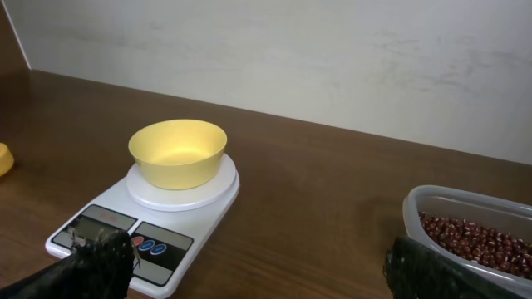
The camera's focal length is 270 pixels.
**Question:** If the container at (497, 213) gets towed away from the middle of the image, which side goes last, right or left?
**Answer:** left

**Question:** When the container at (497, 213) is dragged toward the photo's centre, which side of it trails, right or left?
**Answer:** right

